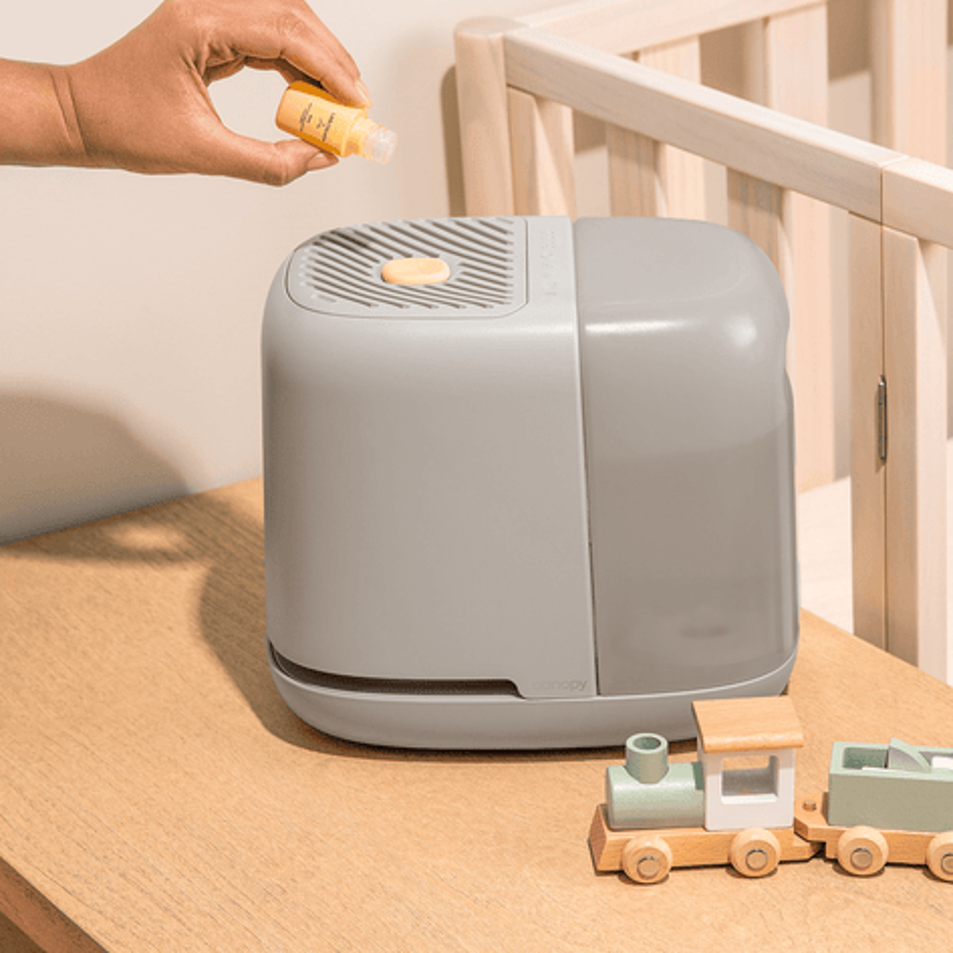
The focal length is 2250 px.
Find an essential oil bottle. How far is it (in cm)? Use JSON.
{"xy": [333, 123], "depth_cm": 111.5}
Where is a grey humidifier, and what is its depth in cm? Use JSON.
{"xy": [528, 480], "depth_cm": 106.9}
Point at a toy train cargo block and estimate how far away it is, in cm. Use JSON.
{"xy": [911, 786], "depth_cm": 103.1}
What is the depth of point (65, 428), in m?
1.424
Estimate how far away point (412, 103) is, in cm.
150.4
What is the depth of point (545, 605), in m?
1.086
